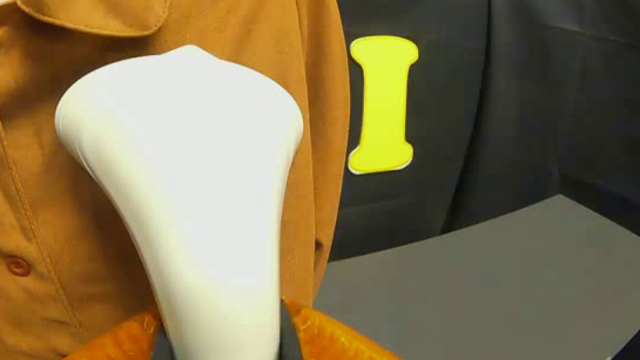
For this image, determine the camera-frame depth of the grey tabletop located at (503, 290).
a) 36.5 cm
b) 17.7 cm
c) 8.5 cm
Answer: a) 36.5 cm
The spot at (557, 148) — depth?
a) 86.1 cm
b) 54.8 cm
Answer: a) 86.1 cm
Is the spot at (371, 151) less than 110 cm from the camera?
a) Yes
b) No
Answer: a) Yes
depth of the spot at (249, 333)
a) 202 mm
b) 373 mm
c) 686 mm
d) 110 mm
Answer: d) 110 mm
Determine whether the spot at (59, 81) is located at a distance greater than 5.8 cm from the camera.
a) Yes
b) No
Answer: a) Yes
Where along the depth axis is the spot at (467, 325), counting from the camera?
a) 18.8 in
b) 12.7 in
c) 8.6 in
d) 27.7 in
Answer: b) 12.7 in
